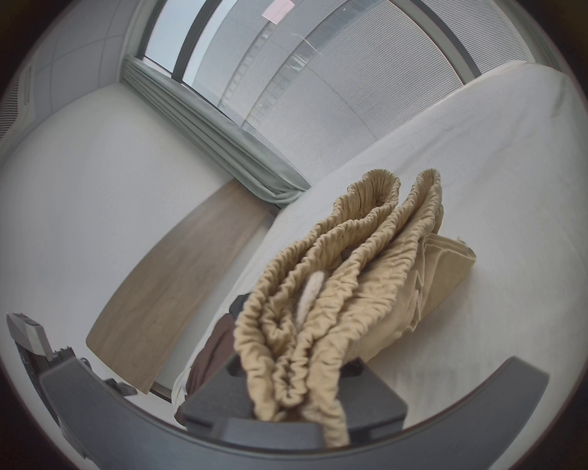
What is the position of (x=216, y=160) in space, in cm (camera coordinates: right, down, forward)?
(-59.1, -57.3, 107.7)

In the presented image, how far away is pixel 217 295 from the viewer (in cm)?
80.7

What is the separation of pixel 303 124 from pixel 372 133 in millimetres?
451

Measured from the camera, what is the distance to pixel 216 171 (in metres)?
1.131

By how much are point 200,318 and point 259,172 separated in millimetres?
991

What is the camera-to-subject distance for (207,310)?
740mm

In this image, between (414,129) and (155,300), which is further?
(155,300)

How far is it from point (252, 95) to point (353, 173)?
0.935 metres

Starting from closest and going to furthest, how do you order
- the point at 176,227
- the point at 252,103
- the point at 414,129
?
the point at 414,129, the point at 176,227, the point at 252,103

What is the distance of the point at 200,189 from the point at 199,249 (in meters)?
0.453

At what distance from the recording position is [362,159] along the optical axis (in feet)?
2.307

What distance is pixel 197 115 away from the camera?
88.6 cm

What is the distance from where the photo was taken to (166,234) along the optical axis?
0.744 metres

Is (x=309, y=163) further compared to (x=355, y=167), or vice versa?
(x=309, y=163)

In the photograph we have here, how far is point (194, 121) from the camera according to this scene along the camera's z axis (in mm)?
905

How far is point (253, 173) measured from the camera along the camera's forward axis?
1087mm

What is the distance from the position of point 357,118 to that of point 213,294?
132.5 cm

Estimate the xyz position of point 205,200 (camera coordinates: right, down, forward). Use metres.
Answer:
(-0.583, -0.231, 0.962)

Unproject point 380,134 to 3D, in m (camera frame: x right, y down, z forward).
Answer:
(0.525, -0.614, 0.789)

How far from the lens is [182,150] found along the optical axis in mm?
1012

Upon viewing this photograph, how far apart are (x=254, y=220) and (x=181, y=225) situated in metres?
0.494

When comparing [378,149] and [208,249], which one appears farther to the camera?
[208,249]

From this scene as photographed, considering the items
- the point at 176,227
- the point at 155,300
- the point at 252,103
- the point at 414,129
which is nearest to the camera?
the point at 414,129
